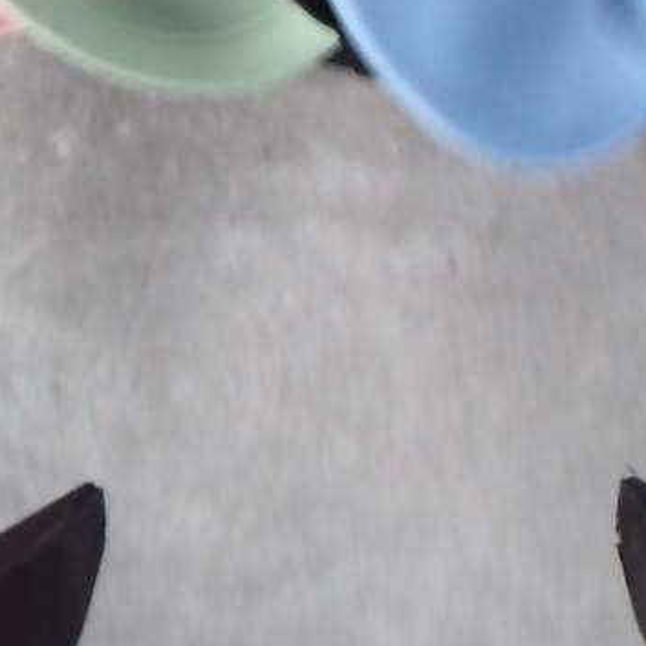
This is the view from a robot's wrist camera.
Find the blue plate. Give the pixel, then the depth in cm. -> (493,0), 25 cm
